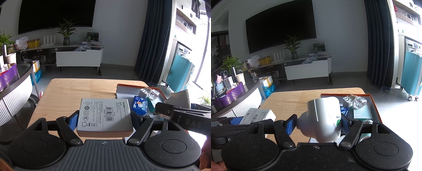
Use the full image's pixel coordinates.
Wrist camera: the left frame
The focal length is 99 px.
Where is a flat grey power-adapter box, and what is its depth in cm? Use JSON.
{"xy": [104, 115], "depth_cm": 12.9}
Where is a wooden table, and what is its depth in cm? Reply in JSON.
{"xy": [73, 92], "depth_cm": 42.3}
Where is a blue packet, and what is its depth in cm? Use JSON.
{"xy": [140, 104], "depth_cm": 35.3}
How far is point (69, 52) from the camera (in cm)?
109.2
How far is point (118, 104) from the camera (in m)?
0.144
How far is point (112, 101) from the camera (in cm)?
14.9
